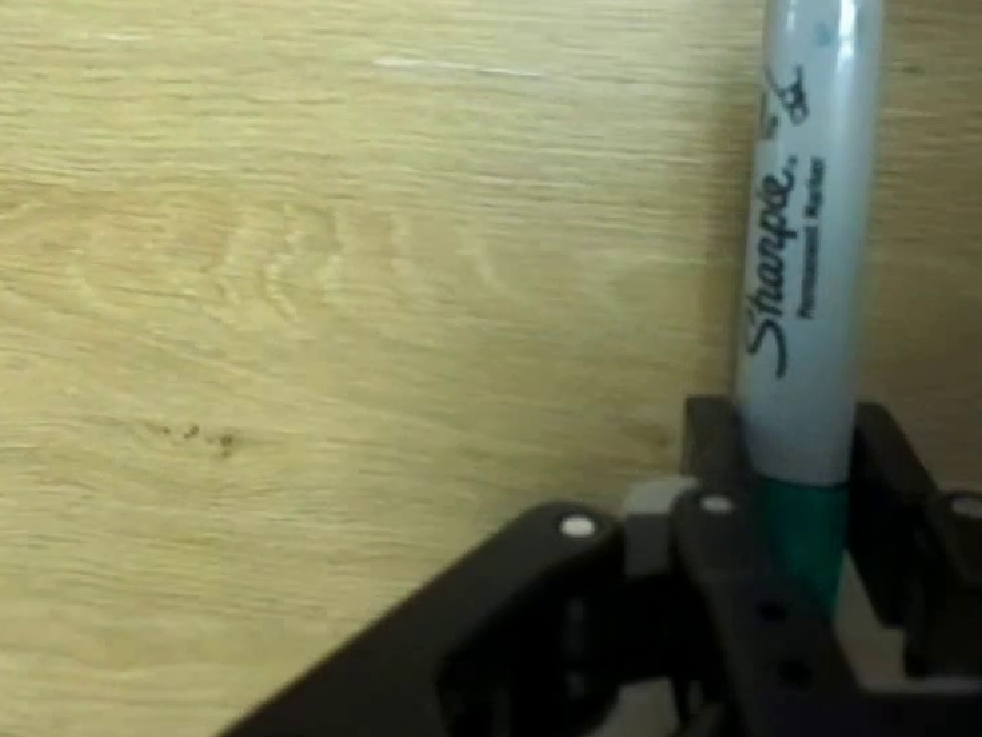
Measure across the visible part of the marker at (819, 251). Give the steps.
Real span: about 1.8 cm
Edge pixels: (746, 246), (865, 255)
Span in the image = sqrt((865 - 746)^2 + (255 - 246)^2) = 119 px
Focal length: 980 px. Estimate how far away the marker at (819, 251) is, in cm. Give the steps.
Distance = focal length * real span / span in the image = 980 * 1.8 / 119 = 14.8 cm
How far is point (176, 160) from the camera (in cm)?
26.0
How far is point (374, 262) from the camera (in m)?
0.27
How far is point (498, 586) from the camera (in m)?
0.11
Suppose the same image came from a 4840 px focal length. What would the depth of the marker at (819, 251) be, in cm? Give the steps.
Distance = focal length * real span / span in the image = 4840 * 1.8 / 119 = 73.2 cm
